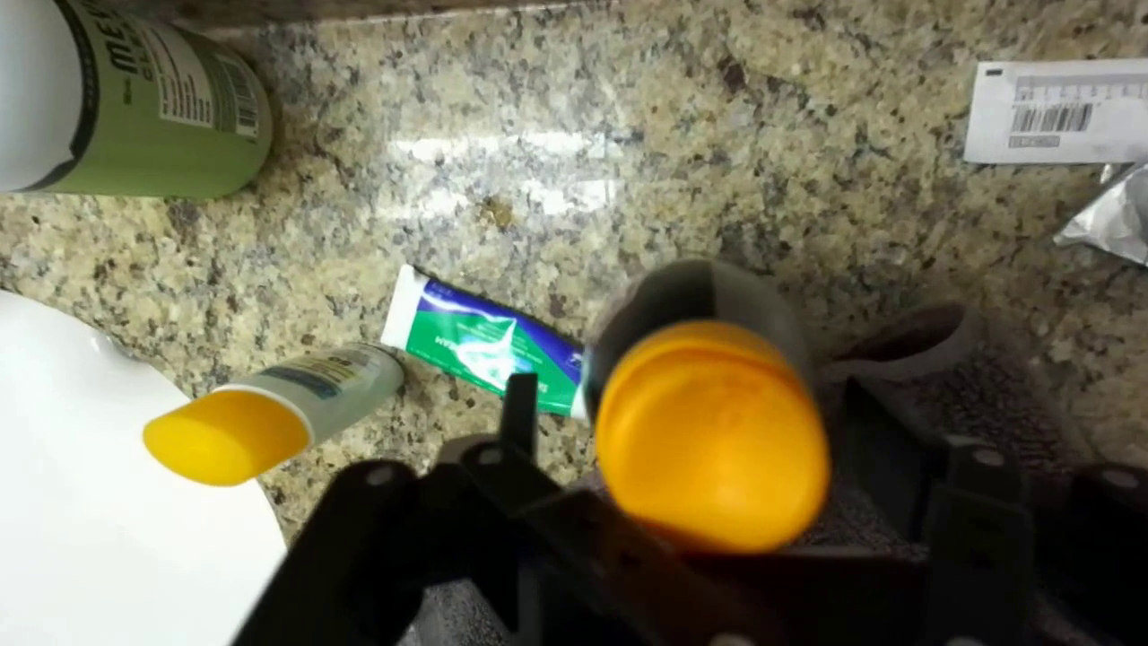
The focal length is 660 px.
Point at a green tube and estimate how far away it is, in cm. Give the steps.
Position in the image: (489, 340)
Edge pixels: (469, 382), (501, 306)
Apparent span = sqrt((501 - 469)^2 + (382 - 306)^2) = 82 px
Real span ≈ 3.5 cm
Depth = focal length * real span / apparent span = 660 * 3.5 / 82 = 28.2 cm
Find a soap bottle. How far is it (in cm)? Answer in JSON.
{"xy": [161, 108], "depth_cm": 21.6}
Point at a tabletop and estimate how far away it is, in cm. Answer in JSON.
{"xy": [825, 135], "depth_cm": 25.1}
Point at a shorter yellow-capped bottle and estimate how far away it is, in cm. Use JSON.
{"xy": [279, 412], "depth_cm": 20.7}
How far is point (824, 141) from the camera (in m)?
0.25
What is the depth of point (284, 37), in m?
0.27
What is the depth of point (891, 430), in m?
0.14
